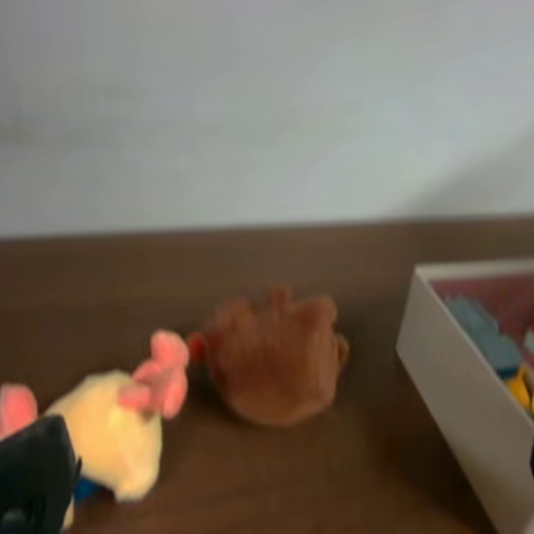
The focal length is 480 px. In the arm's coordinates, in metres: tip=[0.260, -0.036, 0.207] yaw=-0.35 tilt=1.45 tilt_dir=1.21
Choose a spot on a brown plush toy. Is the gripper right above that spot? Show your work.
Brown plush toy: at (269, 346)
Spot straight below the gripper: below the image
Error right in the image ≈ -0.017 m
Error up in the image ≈ 0.198 m
Image right, in the arm's axes = (cos(yaw), sin(yaw)) = (cos(-0.35), sin(-0.35)) = (0.939, -0.343)
Image up, in the arm's axes = (-sin(yaw), cos(yaw)) = (0.343, 0.939)
Move = error right × image right + error up × image up = -0.017 × (0.939, -0.343) + 0.198 × (0.343, 0.939) = (0.052, 0.192) m
Goal = tip + move = (0.260, -0.036) + (0.052, 0.192) = (0.312, 0.156) m
Length of the move = √(0.052² + 0.192²) = 0.199 m
Lined up (within 0.02 m)? 0.199 ≥ 0.02, so no
